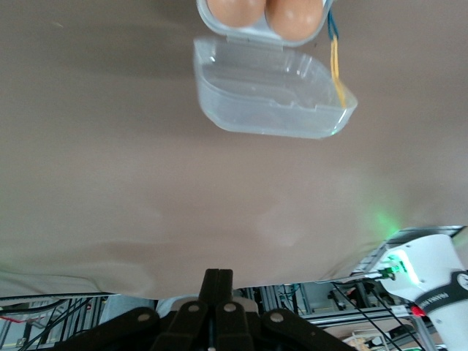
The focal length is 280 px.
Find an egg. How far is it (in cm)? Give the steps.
Location: (236, 14)
Edge pixels: (211, 13), (263, 13)
Size in the image = 263 - 211 = 52 px
Physical size ≈ 3.7 cm
Depth = focal length * physical size / size in the image = 280 * 3.7 / 52 = 19.9 cm
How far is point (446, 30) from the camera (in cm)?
28.6
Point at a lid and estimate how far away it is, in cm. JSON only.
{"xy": [259, 89], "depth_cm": 23.1}
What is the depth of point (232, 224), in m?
0.501
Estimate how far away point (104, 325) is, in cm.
10.4
